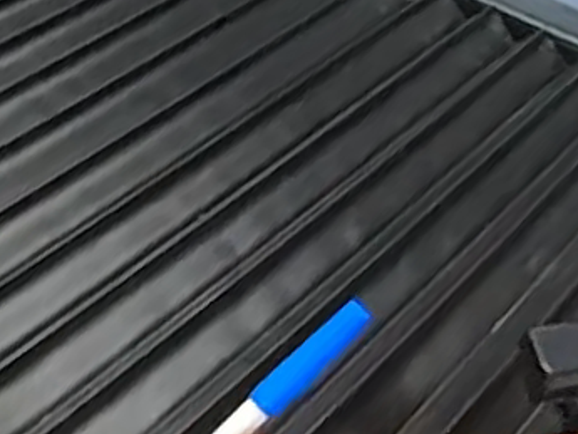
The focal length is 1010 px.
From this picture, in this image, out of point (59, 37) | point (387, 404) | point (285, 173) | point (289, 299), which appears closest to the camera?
point (387, 404)

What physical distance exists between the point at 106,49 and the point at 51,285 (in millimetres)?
198

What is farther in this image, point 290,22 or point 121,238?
point 290,22

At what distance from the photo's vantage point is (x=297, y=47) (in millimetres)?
692

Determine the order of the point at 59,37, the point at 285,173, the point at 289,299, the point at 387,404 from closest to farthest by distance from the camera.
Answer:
1. the point at 387,404
2. the point at 289,299
3. the point at 285,173
4. the point at 59,37

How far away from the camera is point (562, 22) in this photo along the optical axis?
69.6cm

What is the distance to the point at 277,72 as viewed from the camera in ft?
2.219

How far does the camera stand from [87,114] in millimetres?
658

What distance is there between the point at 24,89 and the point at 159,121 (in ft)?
0.302

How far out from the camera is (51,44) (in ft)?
2.240

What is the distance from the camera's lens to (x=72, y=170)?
24.34 inches

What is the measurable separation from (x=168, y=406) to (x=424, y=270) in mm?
162

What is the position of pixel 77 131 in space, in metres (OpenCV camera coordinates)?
(-0.133, -0.054, 0.647)

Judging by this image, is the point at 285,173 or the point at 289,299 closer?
the point at 289,299

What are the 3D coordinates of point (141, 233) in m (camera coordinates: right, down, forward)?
(-0.083, 0.009, 0.580)

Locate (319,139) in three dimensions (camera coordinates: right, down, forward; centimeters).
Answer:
(1.9, -4.8, 62.6)

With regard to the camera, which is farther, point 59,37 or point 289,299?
point 59,37

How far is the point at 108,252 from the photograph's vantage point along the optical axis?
0.571m

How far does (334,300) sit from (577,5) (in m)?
0.326

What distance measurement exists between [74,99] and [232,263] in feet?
0.614

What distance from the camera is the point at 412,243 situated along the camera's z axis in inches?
22.65

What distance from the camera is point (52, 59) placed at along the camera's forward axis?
67.4cm

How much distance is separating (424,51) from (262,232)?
21.1 centimetres
